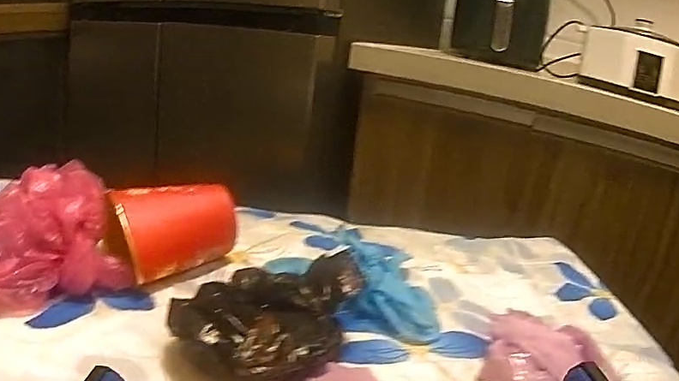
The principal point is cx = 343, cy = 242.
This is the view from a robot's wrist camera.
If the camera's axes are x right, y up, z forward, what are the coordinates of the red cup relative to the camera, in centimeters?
(-10.9, -0.1, 33.3)
